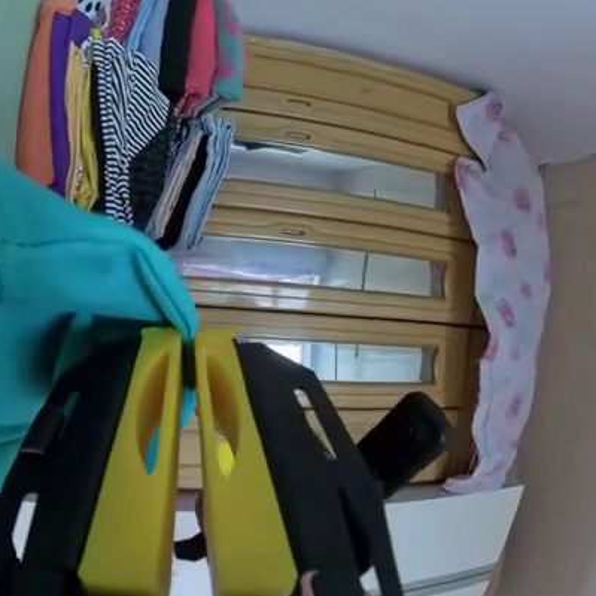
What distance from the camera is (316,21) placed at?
173.3cm

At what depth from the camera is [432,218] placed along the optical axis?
219.1cm

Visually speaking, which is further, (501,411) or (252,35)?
(501,411)

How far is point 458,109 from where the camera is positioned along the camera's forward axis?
2129mm

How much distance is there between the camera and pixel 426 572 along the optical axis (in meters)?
2.321

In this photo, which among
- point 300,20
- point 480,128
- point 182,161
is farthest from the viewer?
point 480,128

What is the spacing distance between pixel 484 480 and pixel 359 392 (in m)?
1.106

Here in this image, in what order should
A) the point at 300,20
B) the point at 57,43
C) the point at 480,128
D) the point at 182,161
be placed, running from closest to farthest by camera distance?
1. the point at 57,43
2. the point at 182,161
3. the point at 300,20
4. the point at 480,128

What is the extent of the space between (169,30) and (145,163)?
54.6 cm

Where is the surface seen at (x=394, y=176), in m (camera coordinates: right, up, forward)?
(0.497, 0.608, 2.101)

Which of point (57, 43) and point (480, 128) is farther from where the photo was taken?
point (480, 128)

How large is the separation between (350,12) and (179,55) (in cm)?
88.8

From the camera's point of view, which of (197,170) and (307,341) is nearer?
(197,170)

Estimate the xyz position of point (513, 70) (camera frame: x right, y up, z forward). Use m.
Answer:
(1.196, 1.199, 1.977)

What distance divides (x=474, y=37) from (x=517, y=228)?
1.077m

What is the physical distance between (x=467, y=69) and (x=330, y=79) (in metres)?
0.796

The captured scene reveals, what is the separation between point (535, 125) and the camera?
8.503ft

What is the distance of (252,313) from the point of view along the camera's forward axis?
1.884 meters

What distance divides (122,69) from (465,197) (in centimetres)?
187.5

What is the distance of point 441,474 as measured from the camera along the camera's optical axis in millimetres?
2343

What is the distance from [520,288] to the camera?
2.332 metres

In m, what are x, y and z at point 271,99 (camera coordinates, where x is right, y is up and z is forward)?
(-0.083, 0.888, 1.791)

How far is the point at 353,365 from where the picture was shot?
6.809 ft
